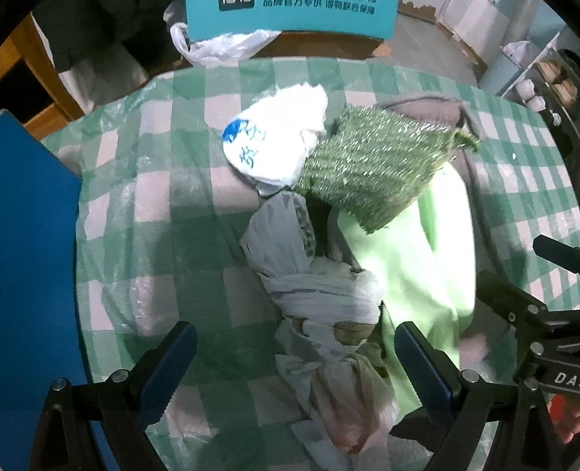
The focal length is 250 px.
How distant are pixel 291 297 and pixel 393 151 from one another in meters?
0.084

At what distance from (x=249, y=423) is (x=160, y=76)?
0.919 ft

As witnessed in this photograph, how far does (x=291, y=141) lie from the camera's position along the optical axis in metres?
0.128

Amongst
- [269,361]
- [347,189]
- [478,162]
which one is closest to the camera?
[347,189]

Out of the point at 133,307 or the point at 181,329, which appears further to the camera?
the point at 133,307

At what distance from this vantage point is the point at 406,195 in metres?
0.086

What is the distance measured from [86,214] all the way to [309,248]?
0.177m

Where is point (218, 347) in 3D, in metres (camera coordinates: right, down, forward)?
(-0.042, 0.065, 0.131)

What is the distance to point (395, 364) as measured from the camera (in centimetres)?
12.0

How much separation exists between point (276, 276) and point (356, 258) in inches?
1.70

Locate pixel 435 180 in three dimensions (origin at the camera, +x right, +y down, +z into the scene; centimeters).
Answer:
(7.8, -3.1, 11.6)

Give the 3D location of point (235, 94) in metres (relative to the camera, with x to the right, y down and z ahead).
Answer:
(-0.045, -0.116, 0.176)

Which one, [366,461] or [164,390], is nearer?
[164,390]

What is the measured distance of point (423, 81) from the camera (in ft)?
0.654

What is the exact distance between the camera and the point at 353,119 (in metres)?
0.143

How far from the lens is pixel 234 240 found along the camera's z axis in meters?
0.152

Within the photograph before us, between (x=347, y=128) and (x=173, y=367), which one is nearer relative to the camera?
(x=173, y=367)

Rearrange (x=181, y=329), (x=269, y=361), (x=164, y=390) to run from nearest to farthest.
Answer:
1. (x=164, y=390)
2. (x=181, y=329)
3. (x=269, y=361)

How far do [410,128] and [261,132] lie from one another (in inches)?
3.02

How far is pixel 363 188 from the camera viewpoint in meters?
0.104

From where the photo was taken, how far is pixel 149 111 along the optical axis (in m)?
0.158

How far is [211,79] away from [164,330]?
0.637 feet

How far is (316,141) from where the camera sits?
0.137m
